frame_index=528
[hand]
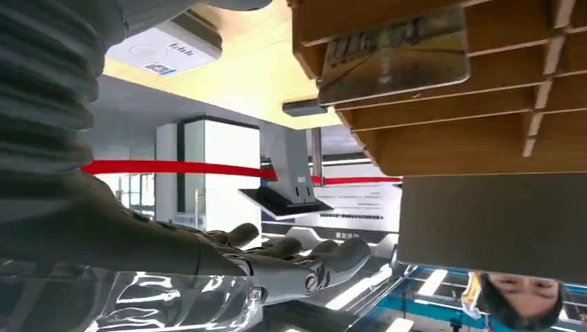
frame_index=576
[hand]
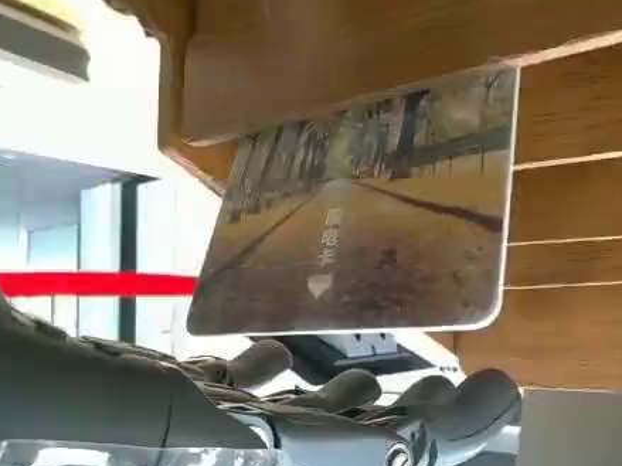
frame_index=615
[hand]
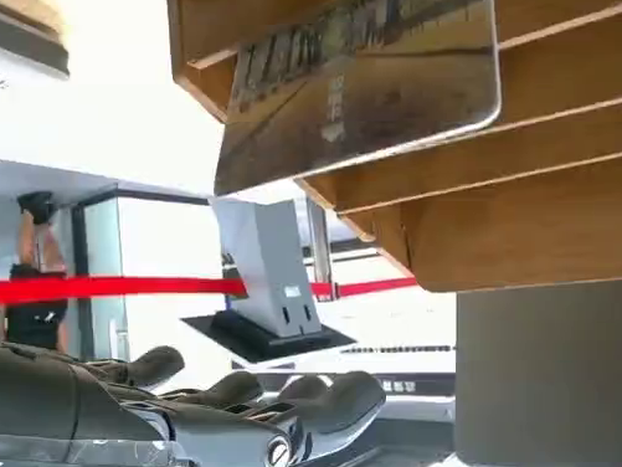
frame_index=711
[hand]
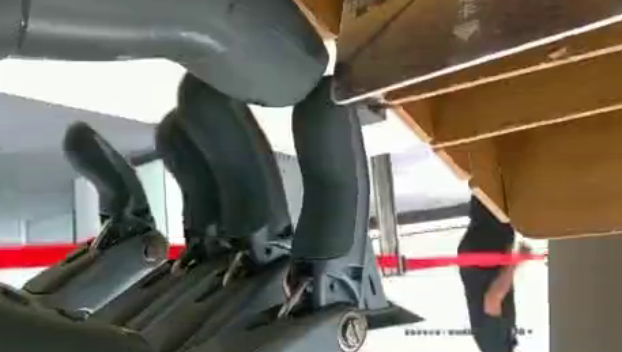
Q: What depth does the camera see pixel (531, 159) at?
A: approximately 0.231 meters
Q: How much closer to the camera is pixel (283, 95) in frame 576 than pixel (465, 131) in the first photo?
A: 0.113 meters
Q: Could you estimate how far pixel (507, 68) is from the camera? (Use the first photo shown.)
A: approximately 0.152 meters
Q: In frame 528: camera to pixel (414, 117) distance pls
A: approximately 0.200 meters
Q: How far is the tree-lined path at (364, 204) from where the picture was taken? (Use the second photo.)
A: approximately 0.092 meters
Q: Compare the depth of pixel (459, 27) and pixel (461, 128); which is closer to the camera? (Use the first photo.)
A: pixel (459, 27)
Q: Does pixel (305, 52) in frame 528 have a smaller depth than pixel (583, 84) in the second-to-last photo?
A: no
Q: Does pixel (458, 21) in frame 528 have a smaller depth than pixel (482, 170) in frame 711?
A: yes
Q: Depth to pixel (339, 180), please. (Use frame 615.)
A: approximately 0.197 meters
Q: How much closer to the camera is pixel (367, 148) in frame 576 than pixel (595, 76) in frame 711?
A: 0.073 meters
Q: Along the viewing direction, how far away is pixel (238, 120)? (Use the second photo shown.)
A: approximately 0.121 meters
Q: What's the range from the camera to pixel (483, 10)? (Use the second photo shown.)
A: approximately 0.089 meters
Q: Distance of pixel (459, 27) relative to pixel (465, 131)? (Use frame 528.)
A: approximately 0.134 meters
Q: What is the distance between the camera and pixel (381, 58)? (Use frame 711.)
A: approximately 0.111 meters
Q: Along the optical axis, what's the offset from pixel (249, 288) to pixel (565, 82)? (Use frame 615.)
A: approximately -1.599 meters
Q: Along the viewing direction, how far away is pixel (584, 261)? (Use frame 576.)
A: approximately 0.154 meters
